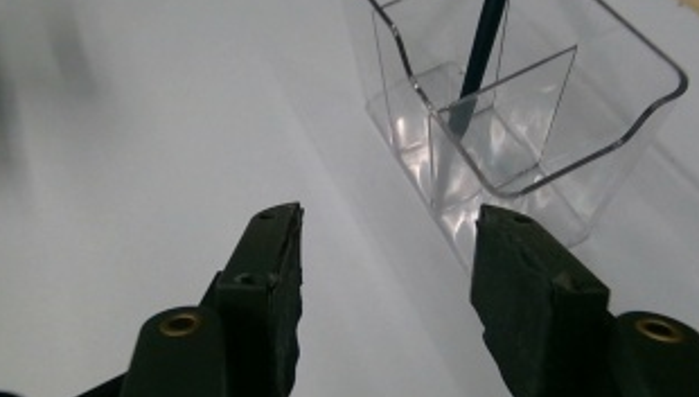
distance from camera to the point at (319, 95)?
29.2 cm
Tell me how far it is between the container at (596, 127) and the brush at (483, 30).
5.6 cm
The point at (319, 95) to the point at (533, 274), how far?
23.4 cm
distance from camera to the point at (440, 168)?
18.9 cm
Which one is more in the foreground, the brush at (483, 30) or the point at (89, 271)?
The brush at (483, 30)
